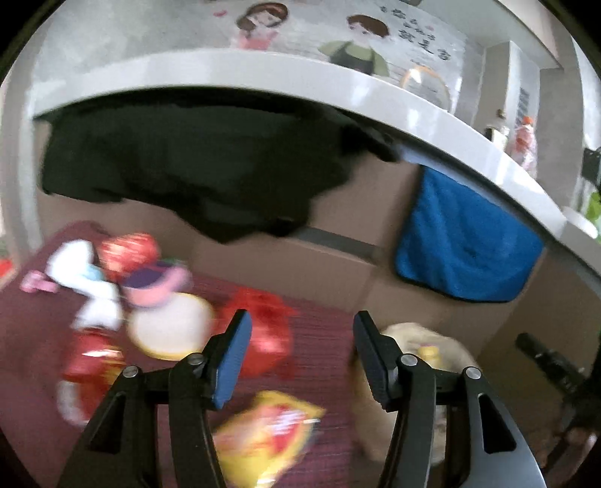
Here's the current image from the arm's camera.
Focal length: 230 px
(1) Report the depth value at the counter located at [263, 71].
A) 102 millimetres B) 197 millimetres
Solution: B
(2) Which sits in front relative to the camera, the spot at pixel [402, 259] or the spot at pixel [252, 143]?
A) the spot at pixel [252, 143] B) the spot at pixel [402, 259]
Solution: A
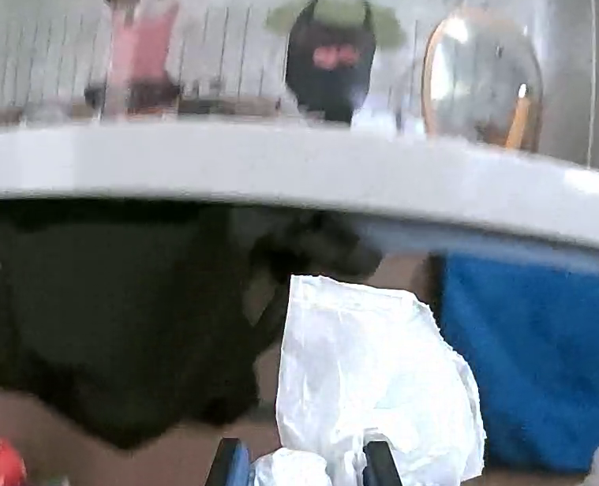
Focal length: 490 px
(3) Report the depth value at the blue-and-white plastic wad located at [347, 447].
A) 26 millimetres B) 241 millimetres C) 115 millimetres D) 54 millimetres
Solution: C
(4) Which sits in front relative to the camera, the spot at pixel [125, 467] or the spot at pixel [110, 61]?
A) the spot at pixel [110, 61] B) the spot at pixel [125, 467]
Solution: B
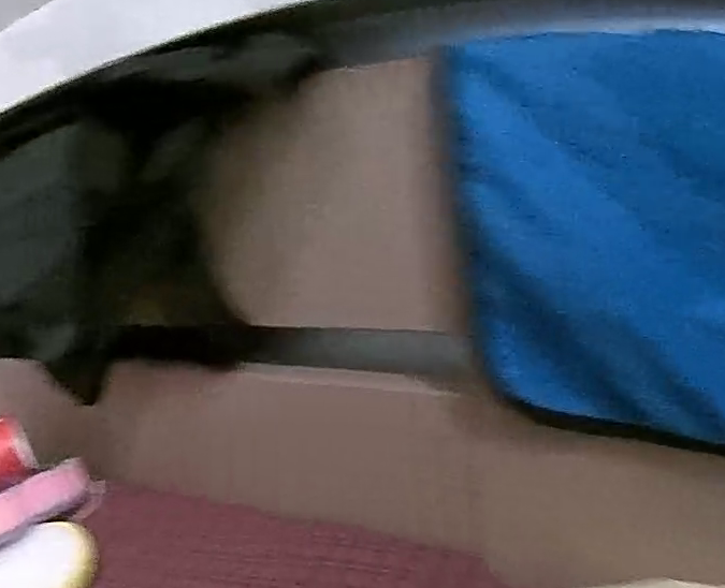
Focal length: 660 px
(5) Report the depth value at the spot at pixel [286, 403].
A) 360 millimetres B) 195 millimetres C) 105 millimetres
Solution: A
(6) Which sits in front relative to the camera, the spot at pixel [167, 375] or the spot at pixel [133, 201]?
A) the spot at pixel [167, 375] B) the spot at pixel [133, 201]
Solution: B
